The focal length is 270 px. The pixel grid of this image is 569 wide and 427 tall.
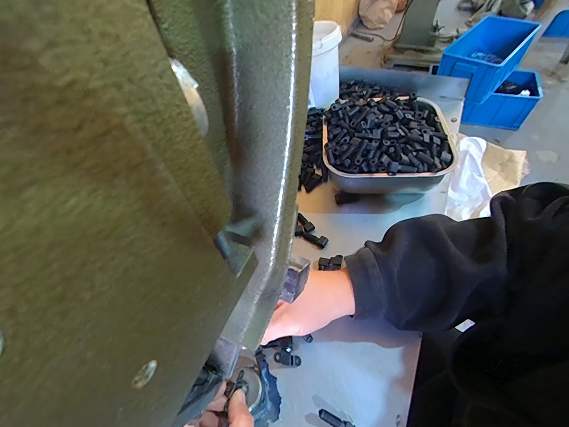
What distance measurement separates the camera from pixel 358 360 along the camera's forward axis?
291 mm

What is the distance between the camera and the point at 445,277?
0.262 metres

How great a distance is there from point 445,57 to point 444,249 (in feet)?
5.453

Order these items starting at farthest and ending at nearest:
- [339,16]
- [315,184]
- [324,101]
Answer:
[339,16], [324,101], [315,184]

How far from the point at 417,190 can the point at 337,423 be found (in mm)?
302

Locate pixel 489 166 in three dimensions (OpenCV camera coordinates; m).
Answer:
(1.038, -0.239, 1.379)

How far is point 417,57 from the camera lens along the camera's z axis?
2038 mm

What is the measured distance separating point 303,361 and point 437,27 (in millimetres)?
2742

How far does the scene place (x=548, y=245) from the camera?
237mm

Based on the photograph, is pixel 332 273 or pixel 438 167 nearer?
pixel 332 273

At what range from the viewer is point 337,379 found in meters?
0.285

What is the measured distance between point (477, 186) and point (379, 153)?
1196mm

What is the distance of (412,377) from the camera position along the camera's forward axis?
0.280m

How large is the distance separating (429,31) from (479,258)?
2449 millimetres

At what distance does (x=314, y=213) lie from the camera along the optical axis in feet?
1.355

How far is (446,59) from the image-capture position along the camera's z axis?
1.501m

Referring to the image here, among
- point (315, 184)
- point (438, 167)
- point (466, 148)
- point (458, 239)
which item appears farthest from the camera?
point (466, 148)

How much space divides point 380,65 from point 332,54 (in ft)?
7.219

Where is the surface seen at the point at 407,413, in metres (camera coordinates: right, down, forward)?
(0.119, 0.193, 0.264)

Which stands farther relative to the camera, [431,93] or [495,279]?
[431,93]

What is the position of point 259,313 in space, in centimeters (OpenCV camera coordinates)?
(-1.4, 5.5, 14.9)

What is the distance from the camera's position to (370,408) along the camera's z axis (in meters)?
0.267

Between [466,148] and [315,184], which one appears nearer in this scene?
[315,184]
